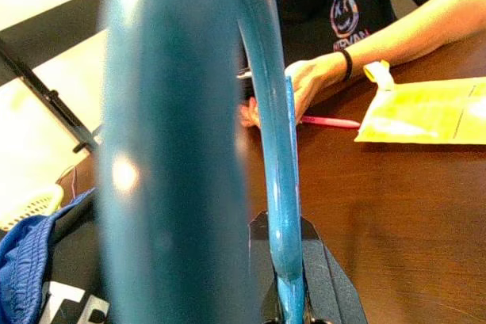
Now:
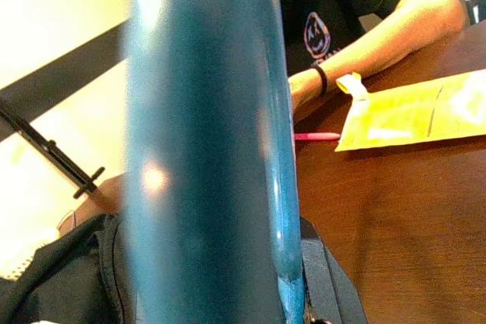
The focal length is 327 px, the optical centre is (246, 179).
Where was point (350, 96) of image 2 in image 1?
[376, 84]
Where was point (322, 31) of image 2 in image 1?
[351, 9]
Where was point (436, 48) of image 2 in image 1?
[470, 44]
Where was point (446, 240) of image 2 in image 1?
[462, 247]
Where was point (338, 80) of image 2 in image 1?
[365, 67]
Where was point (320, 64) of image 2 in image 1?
[346, 47]
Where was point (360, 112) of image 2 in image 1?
[384, 103]
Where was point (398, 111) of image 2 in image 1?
[424, 107]
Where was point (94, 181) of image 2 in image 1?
[95, 138]
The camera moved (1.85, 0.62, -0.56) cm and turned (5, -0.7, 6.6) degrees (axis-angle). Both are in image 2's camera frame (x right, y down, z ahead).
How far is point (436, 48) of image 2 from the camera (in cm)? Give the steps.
In image 1: (470, 44)
Lens distortion: small
With the camera's turn undone = (470, 44) rotated by (-5, 0.7, -6.6) degrees = (453, 51)
Shift in x = 453 - 436 = 17 px
Pixels from centre = 453 - 246 = 207 px
Depth = (focal length * move right - pixels from centre * move ahead) / shift = (327 * 1.85 - 207 * (-0.56)) / 17 = (604.95 - (-115.92)) / 17 = 720.87 / 17 = 42.4 cm
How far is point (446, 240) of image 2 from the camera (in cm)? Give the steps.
In image 1: (462, 247)
Lens distortion: small
With the camera's turn undone = (462, 247) rotated by (-5, 0.7, -6.6) degrees = (480, 252)
Shift in x = 480 - 446 = 34 px
Pixels from centre = 480 - 246 = 234 px
Depth = (focal length * move right - pixels from centre * move ahead) / shift = (327 * 1.85 - 234 * (-0.56)) / 34 = (604.95 - (-131.04)) / 34 = 735.99 / 34 = 21.6 cm
